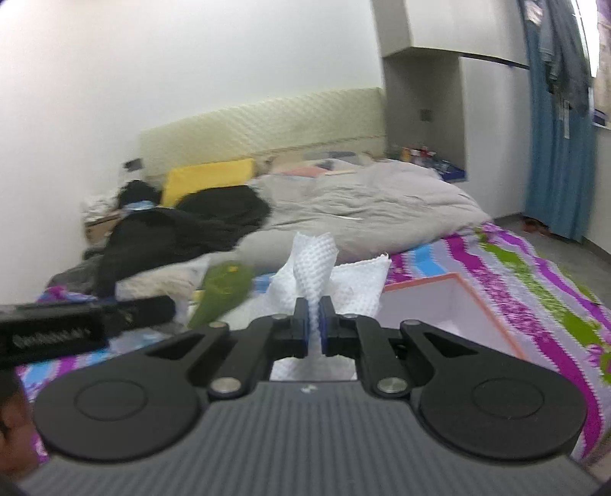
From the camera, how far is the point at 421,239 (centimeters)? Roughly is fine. 79 cm.
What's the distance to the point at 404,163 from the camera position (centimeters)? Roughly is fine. 136 cm.
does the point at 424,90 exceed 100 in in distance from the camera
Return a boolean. False
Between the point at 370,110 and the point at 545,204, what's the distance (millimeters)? 1612 mm.
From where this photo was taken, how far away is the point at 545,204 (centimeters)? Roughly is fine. 169 cm.
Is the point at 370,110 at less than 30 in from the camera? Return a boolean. False
